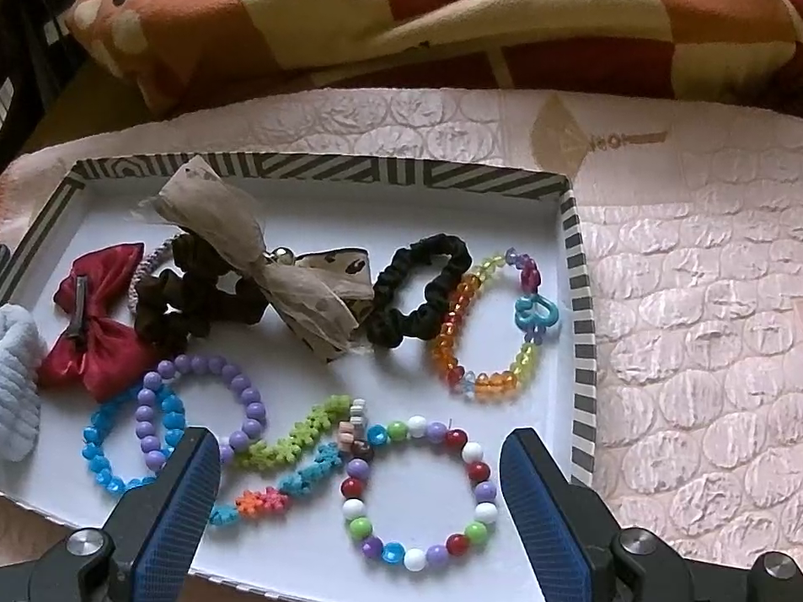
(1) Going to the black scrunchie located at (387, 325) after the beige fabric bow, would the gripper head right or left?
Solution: right
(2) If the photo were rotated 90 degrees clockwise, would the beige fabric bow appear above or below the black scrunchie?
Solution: above
